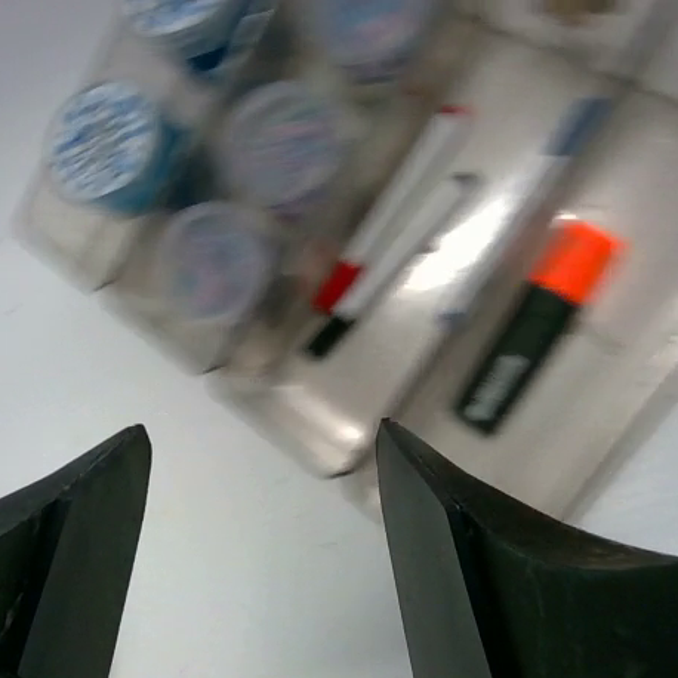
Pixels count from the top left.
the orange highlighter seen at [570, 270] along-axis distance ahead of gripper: 11 centimetres
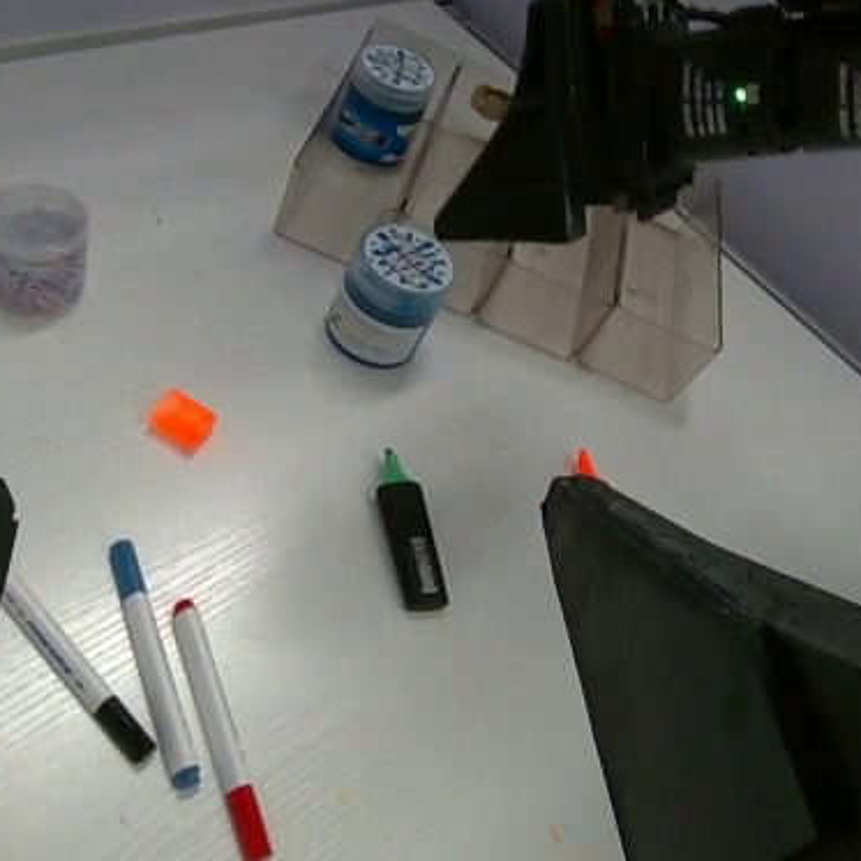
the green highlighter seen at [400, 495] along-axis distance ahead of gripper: 20 centimetres
